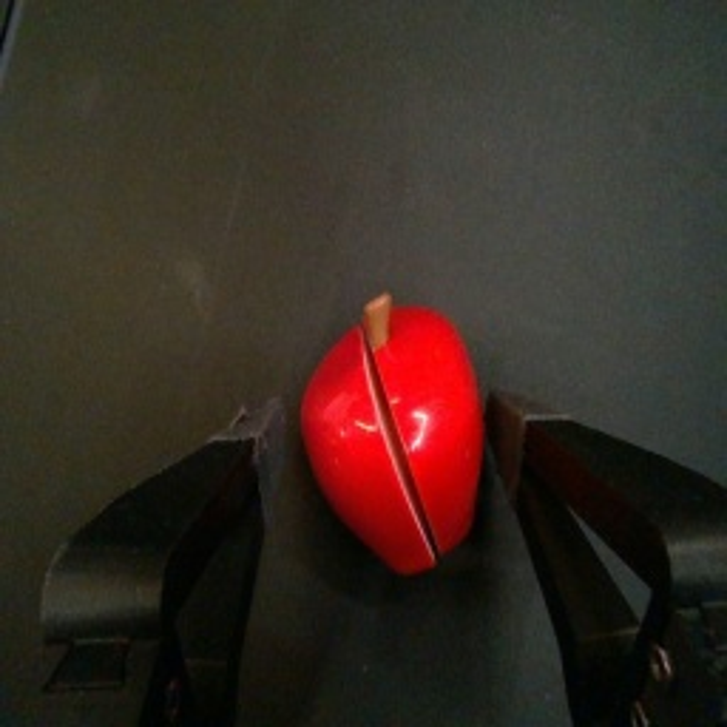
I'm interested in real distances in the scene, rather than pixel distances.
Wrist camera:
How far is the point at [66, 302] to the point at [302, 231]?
10 centimeters

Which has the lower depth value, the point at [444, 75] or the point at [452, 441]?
The point at [452, 441]

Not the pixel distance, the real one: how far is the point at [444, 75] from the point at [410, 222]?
4 centimeters

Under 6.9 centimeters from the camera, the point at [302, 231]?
No

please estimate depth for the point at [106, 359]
17 centimeters

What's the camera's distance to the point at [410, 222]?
16 centimeters

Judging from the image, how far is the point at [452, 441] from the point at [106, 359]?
13 centimeters

